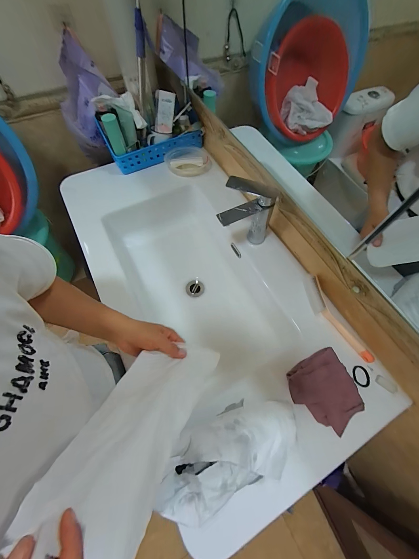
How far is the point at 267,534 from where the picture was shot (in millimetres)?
1096

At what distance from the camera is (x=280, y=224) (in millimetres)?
648

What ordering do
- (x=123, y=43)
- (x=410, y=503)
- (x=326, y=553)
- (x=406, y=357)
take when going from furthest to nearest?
(x=326, y=553)
(x=410, y=503)
(x=123, y=43)
(x=406, y=357)

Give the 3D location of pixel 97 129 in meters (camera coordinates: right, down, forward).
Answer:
(-0.329, -0.445, 0.680)

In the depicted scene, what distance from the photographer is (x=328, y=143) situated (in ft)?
3.36

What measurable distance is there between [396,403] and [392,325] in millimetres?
172

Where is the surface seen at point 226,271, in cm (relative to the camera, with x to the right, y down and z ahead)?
(5.5, -3.0, 74.9)

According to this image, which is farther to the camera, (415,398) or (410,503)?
(410,503)

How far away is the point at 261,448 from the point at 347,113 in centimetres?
149.9

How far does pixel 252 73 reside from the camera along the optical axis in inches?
34.81

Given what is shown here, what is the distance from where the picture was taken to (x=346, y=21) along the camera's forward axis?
0.76 metres

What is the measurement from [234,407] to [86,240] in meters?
0.62

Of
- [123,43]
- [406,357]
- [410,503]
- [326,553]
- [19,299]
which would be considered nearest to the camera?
[19,299]

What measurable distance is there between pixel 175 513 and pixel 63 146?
1.00 m

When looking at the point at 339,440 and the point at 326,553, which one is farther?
the point at 326,553

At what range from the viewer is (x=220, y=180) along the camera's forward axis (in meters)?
0.75

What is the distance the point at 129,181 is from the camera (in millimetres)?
756

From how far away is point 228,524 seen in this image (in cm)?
41.9

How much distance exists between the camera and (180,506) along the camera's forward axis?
1.115ft

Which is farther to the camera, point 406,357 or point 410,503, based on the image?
point 410,503

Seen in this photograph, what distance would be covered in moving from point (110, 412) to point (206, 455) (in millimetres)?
147

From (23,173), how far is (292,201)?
0.77 meters

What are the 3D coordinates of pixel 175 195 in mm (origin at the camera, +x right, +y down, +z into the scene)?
(-109, -277, 746)
